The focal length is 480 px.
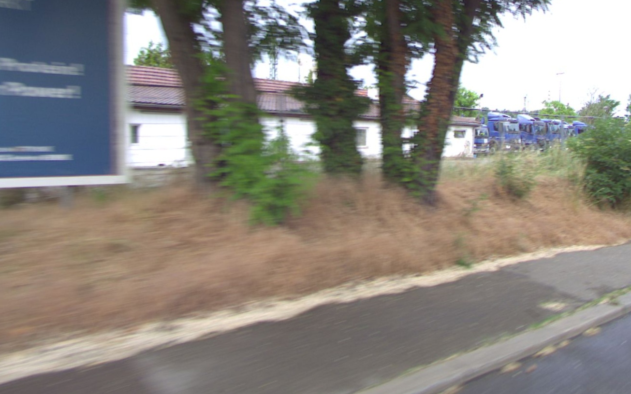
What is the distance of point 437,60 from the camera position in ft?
23.0

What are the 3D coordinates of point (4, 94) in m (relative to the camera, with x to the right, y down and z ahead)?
(-3.49, -1.12, 5.67)

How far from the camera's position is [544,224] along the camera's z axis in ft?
26.7

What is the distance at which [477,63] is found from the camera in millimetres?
7501

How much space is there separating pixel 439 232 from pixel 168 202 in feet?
11.3

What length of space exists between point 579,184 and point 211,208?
25.3ft

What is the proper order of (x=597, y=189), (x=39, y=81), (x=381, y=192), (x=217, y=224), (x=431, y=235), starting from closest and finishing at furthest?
(x=217, y=224) < (x=39, y=81) < (x=431, y=235) < (x=381, y=192) < (x=597, y=189)

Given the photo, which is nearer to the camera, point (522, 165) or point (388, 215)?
point (388, 215)

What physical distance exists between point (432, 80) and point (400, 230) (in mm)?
2319

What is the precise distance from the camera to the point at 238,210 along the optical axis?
17.9ft

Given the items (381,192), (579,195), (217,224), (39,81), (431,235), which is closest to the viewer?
(217,224)

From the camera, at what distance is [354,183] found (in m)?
7.06

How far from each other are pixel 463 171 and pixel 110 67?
808cm

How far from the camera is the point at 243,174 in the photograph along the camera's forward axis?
5.34m

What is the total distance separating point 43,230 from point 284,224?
8.02 ft

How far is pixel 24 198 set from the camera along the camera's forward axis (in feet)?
22.7

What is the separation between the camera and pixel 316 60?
706 cm

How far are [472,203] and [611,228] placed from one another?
3365 mm

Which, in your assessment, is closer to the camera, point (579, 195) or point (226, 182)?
point (226, 182)

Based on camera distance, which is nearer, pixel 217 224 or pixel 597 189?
pixel 217 224

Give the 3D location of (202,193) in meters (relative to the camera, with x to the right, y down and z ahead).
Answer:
(-1.31, -0.04, 5.81)

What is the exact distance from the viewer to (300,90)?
7.66 m

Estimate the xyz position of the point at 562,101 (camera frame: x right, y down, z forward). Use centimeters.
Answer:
(2850, -1059, 5260)
